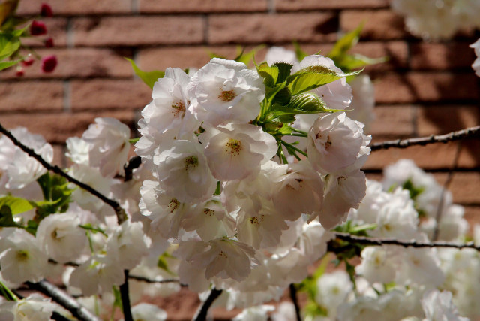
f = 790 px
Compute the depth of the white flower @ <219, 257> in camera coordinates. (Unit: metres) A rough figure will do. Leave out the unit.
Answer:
0.54
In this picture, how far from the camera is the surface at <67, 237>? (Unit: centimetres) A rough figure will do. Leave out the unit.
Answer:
64
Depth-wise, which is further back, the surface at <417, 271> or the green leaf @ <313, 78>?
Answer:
surface at <417, 271>
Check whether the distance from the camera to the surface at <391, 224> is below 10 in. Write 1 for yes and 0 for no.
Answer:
0
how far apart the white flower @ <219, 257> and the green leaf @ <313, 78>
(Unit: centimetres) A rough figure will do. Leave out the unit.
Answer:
14
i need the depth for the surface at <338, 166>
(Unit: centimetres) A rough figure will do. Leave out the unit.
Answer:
49
